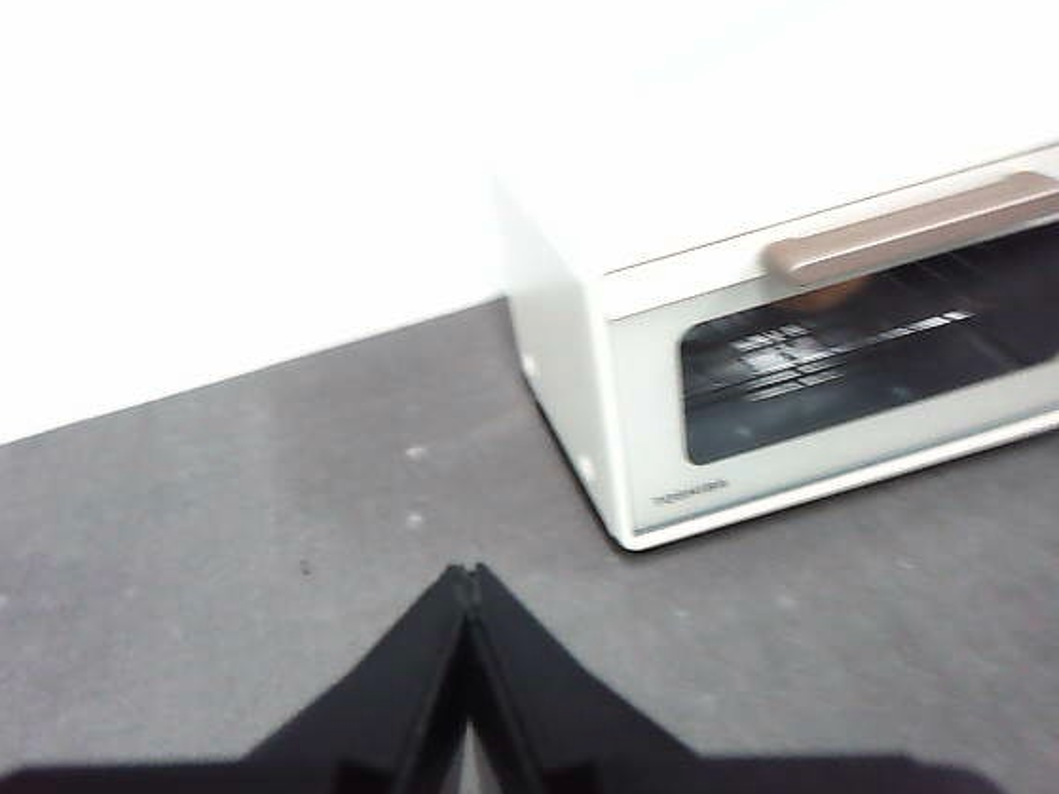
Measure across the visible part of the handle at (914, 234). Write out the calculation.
Actual span ≈ 2.4 cm
Endpoints: (907, 208), (921, 257)
Apparent span = √((921 - 907)² + (257 - 208)²) = 51 px
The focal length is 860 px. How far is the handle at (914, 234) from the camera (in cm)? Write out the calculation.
Distance from the camera = focal length × actual span / apparent span = 860 × 2.4 / 51 = 40.5 cm
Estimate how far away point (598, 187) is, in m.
0.44
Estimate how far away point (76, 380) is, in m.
0.75
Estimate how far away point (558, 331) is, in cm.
46.8
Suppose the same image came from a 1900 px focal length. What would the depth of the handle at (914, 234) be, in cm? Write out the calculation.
Distance from the camera = focal length × actual span / apparent span = 1900 × 2.4 / 51 = 89.4 cm
